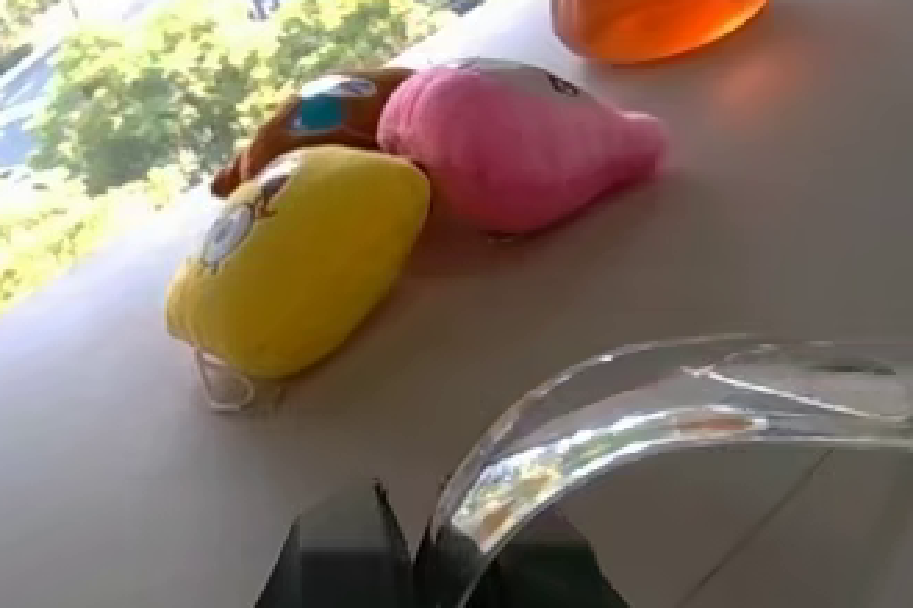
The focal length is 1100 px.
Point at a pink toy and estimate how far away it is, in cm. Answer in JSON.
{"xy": [512, 142], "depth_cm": 35.3}
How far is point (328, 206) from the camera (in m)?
0.341
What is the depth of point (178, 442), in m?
0.354
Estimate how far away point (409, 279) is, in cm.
37.8
